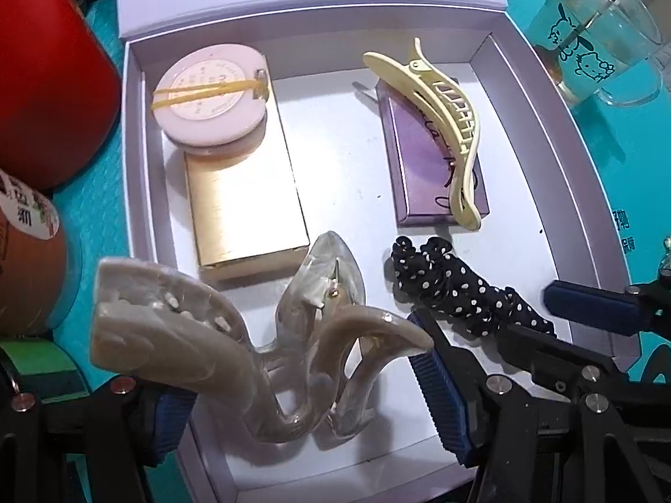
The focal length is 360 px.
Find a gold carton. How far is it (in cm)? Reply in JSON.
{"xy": [244, 198], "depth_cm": 14.1}
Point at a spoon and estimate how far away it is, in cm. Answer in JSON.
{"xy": [549, 54], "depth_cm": 19.5}
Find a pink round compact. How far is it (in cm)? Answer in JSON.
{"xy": [225, 121], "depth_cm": 13.6}
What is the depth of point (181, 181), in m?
0.179
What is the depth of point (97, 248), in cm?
16.9
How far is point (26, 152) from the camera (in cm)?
13.5
